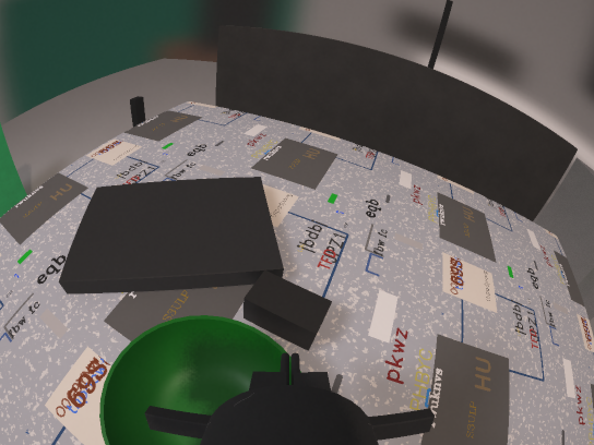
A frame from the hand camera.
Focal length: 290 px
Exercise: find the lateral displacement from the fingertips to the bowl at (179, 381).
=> left by 84 mm
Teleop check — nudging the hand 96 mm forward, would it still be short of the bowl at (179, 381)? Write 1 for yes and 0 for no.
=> 0
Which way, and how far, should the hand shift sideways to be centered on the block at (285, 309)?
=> left by 4 mm
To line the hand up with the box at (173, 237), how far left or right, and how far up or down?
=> left by 117 mm, then up by 48 mm
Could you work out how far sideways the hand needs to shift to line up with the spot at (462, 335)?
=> right by 181 mm
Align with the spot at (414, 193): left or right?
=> right
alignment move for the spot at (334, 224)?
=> right by 53 mm, then up by 55 mm
